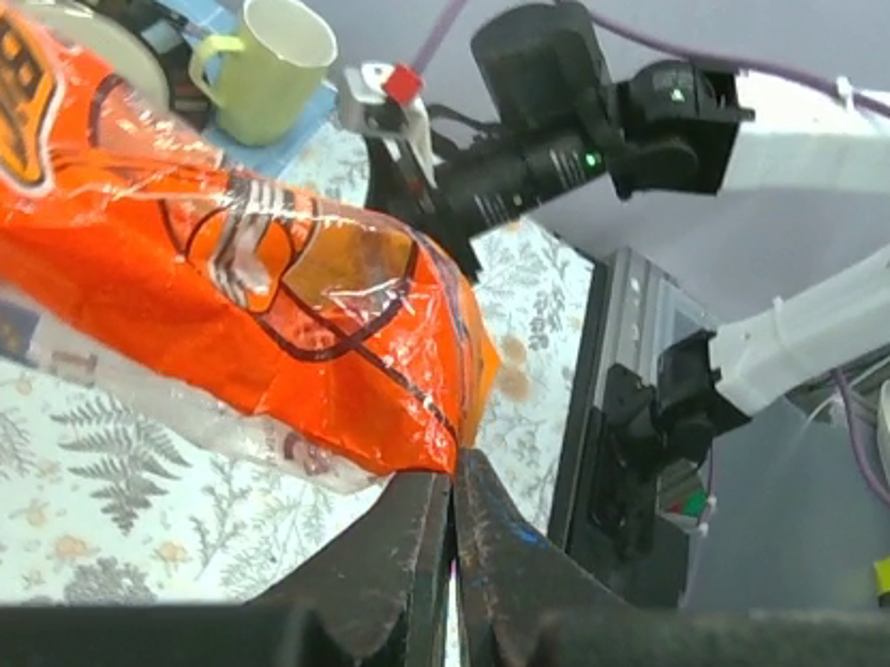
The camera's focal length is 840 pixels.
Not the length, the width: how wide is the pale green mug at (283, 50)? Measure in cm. The breadth of the pale green mug at (283, 50) is about 9.0 cm.
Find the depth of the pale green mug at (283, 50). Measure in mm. The pale green mug at (283, 50) sits 713 mm from the camera.
